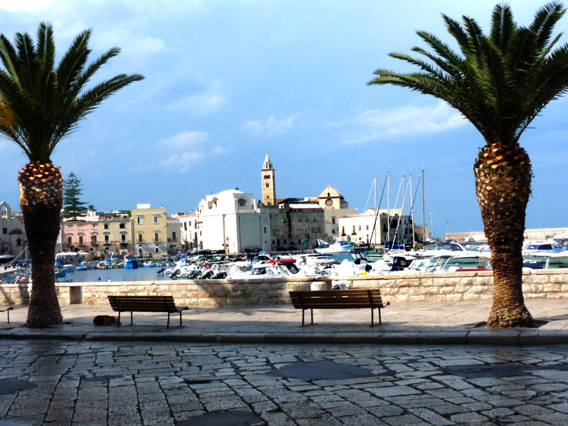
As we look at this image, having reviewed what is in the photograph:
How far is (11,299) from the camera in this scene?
18.4 m

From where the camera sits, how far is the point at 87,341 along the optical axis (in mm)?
11383

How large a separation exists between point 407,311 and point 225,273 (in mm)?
34177

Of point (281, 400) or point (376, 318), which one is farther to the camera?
point (376, 318)

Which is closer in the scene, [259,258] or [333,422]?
[333,422]

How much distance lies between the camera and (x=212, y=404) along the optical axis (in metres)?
5.86

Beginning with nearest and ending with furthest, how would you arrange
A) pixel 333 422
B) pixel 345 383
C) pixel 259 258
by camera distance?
pixel 333 422, pixel 345 383, pixel 259 258

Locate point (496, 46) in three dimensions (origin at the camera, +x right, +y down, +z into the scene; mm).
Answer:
(3676, -2867, 10288)

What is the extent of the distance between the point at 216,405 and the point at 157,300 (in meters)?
6.67

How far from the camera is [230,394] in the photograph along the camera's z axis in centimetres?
624

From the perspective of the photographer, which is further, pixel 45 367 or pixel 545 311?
pixel 545 311

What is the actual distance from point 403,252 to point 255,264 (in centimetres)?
1328

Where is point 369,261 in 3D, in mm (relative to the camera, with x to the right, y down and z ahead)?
(8263, 4657, 57502)

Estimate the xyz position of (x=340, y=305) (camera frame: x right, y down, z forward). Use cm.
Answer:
(105, 171, 1104)

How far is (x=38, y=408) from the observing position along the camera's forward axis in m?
5.88

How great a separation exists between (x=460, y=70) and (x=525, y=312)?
4331mm

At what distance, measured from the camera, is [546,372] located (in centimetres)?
671

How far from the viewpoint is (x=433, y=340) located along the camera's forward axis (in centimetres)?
934

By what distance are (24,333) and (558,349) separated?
32.6ft

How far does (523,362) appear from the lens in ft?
24.3

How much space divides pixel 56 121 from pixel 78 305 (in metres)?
6.49

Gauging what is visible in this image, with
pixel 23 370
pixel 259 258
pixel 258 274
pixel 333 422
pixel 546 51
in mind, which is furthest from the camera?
pixel 259 258

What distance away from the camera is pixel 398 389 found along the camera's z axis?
243 inches
